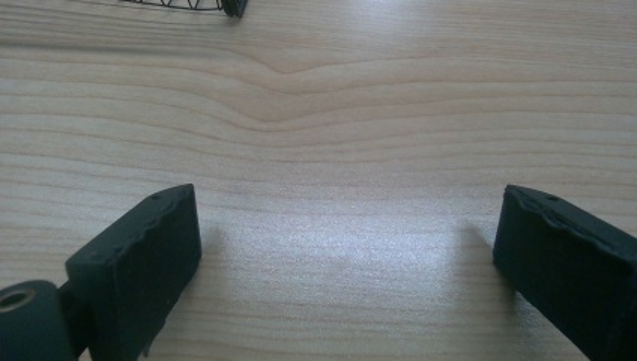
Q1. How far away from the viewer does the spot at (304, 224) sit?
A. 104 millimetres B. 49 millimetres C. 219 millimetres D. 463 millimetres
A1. A.

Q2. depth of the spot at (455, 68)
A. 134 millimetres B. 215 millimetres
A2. A.

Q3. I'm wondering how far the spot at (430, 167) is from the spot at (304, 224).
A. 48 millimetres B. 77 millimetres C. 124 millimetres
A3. A.

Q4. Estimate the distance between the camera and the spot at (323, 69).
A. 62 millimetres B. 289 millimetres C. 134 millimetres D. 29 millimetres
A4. C.

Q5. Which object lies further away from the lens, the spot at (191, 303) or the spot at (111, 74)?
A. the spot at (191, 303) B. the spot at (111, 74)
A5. B.

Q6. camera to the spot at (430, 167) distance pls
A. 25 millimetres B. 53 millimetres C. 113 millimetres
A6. C.

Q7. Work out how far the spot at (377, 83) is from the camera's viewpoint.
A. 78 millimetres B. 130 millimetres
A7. B.

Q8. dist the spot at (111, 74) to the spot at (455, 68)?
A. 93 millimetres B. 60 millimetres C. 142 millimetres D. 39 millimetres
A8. C.

